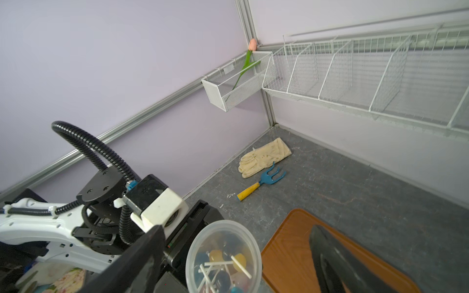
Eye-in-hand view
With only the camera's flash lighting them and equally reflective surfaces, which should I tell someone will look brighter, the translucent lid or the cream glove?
The translucent lid
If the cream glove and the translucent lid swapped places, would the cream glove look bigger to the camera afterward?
Yes
